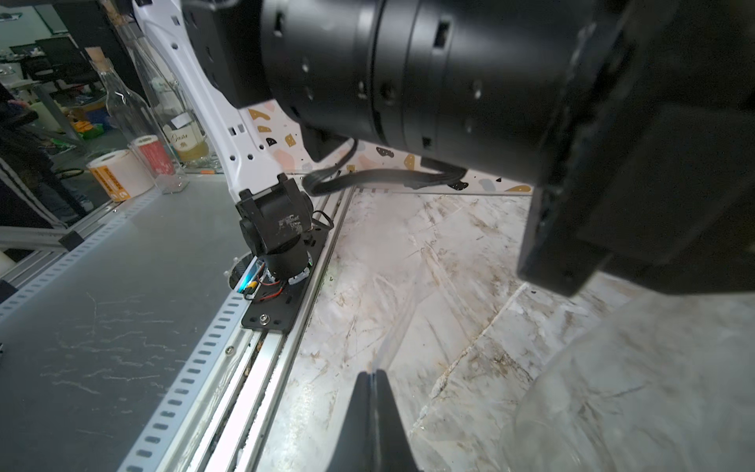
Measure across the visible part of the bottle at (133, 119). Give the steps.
Physical span ≈ 7.3 cm
Edge pixels: (120, 129), (149, 108)
Span in pixels = √((149 − 120)² + (129 − 108)²) = 36 px
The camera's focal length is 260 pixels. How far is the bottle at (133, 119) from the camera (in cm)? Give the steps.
Depth = focal length × physical span ÷ span in pixels = 260 × 7.3 ÷ 36 = 52.7 cm
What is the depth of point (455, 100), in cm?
7.2
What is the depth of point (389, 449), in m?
0.062
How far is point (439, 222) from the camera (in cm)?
49.3
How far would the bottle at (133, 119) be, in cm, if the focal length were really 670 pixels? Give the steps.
Depth = focal length × physical span ÷ span in pixels = 670 × 7.3 ÷ 36 = 135.9 cm
